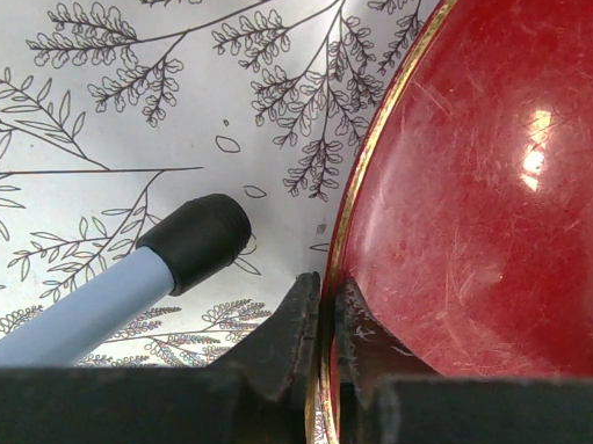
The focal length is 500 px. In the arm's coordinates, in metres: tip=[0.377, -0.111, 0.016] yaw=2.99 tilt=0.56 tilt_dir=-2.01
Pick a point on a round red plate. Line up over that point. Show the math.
Round red plate: at (588, 203)
Spot straight below the gripper: (324, 281)
Offset right in the picture: about 0.083 m
Offset up in the picture: about 0.022 m
Picture right, in the arm's axes = (cos(yaw), sin(yaw)) = (cos(2.99), sin(2.99)) = (-0.989, 0.151)
Picture up, in the arm's axes = (-sin(yaw), cos(yaw)) = (-0.151, -0.989)
Move = offset right * picture right + offset up * picture up = 0.083 * (-0.989, 0.151) + 0.022 * (-0.151, -0.989) = (-0.085, -0.009) m
New position = tip + move = (0.377, -0.111) + (-0.085, -0.009) = (0.292, -0.120) m
Length of the move = sqrt((-0.085)^2 + (-0.009)^2) = 0.085 m
Lined up to begin with (within 0.02 m)? 0.085 >= 0.02, so no
